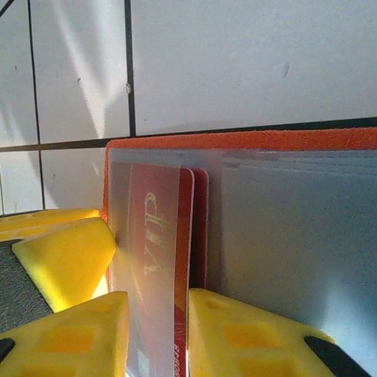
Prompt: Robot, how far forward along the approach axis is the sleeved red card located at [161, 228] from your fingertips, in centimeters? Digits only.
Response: 1.5

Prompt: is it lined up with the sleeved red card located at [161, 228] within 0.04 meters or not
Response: Yes

